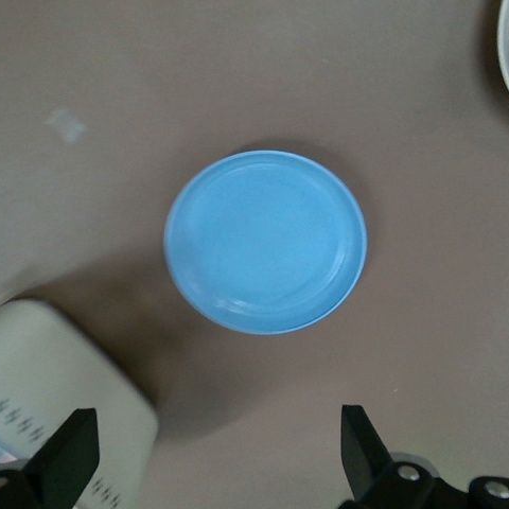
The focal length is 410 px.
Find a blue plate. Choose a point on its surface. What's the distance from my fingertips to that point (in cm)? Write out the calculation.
Where the fingertips would meet: pixel (222, 414), depth ≈ 16.4 cm
Blue plate: pixel (267, 238), depth ≈ 42.3 cm
Forward = object depth − fingertip depth = 42.3 − 16.4 = 25.9 cm
Right of the fingertips ≈ 3.0 cm
Down from the fingertips ≈ -8.4 cm
Straight-line distance = √(forward² + right² + down²) = √(25.9² + 3.0² + (-8.4)²) = 27.4 cm
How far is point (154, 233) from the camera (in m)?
0.436
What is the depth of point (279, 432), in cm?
54.8
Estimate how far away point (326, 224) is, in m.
0.411
